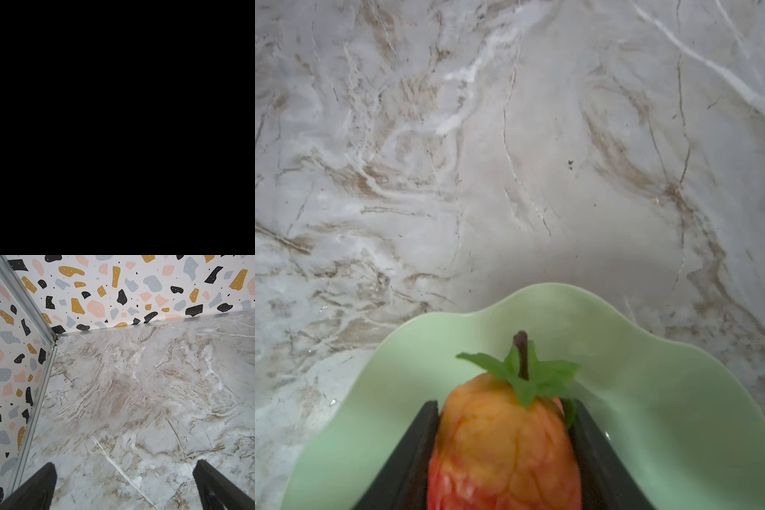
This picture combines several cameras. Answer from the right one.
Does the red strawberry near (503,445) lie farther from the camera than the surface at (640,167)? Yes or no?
no
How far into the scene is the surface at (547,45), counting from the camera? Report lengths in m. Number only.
0.231
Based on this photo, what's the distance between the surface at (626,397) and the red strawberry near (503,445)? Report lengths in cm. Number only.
9.8
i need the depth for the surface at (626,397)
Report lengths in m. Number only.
0.147
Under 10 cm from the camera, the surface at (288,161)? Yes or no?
no
